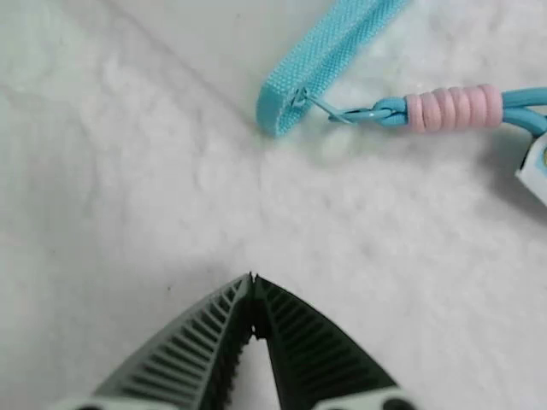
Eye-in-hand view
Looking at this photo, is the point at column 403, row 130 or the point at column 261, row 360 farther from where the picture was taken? the point at column 403, row 130
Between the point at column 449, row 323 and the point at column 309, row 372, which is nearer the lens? the point at column 309, row 372
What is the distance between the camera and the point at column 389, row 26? 17.2 cm
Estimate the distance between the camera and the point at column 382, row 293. 15.4 cm
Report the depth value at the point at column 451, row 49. 16.7 cm
